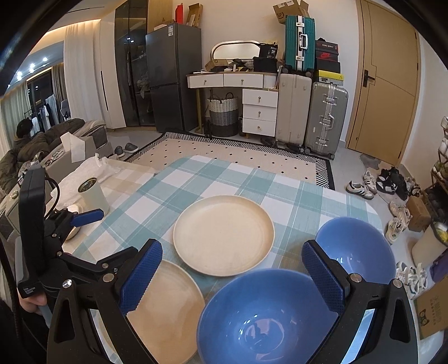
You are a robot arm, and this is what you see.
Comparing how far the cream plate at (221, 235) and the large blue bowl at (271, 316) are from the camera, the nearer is the large blue bowl.
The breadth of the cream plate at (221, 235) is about 0.22 metres.
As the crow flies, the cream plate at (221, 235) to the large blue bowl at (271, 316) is 0.21 metres.
